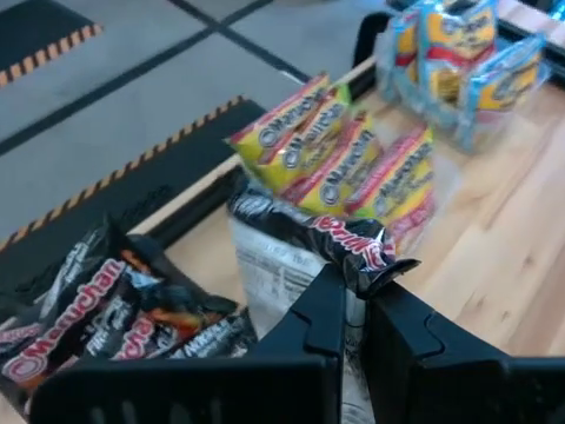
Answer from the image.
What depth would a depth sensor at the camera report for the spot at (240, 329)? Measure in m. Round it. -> 0.27 m
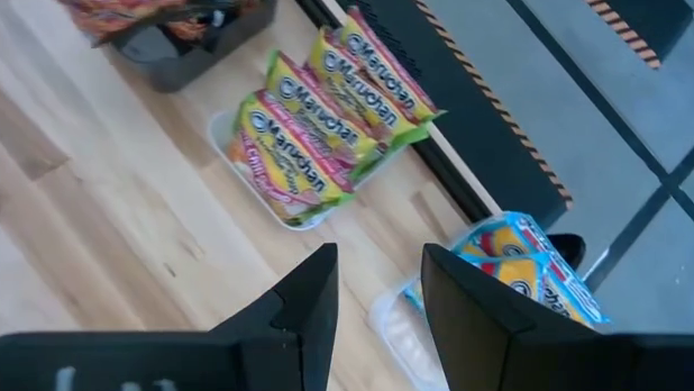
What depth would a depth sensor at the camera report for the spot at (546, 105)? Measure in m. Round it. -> 1.51 m
